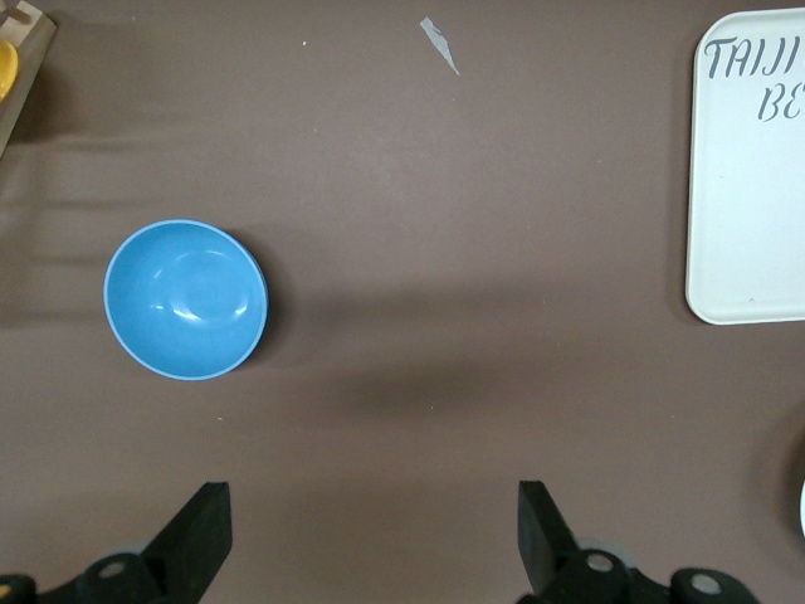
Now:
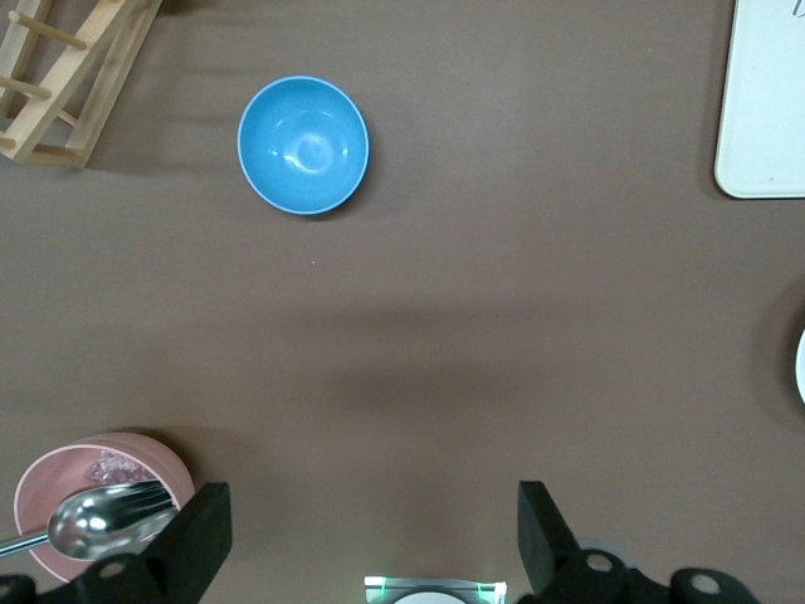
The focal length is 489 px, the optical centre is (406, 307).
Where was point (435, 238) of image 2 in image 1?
[363, 385]
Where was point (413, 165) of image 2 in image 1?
[329, 303]
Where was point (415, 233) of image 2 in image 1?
[338, 380]
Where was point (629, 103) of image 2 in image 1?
[580, 221]
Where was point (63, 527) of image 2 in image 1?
out of view
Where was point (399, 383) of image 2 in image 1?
[332, 551]
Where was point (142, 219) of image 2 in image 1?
[7, 378]
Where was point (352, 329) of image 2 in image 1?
[272, 492]
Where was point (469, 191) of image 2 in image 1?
[399, 330]
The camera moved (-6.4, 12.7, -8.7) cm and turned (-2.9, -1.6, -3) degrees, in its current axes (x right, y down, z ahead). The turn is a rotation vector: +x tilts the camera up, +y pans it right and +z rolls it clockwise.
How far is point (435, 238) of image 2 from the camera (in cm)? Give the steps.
Same point in image 1: (363, 385)
Lens distortion: small
Corrected for the turn = (363, 385) rotated by (2.9, 1.6, 3) degrees = (374, 358)
Disparity in y = 358 - 238 = 120 px
Pixels from centre = 358 - 307 = 51 px
Depth = (focal length * move down - pixels from centre * move ahead) / disparity = (489 * 12.7 - 51 * (-8.7)) / 120 = (6210.3 - (-443.7)) / 120 = 6654 / 120 = 55.5 cm
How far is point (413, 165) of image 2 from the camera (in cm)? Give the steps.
Same point in image 1: (329, 303)
Lens distortion: small
Corrected for the turn = (329, 303) rotated by (2.9, 1.6, 3) degrees = (344, 275)
Disparity in y = 275 - 165 = 110 px
Pixels from centre = 275 - 307 = -32 px
Depth = (focal length * move down - pixels from centre * move ahead) / disparity = (489 * 12.7 - (-32) * (-8.7)) / 110 = (6210.3 - 278.4) / 110 = 5931.9 / 110 = 53.9 cm
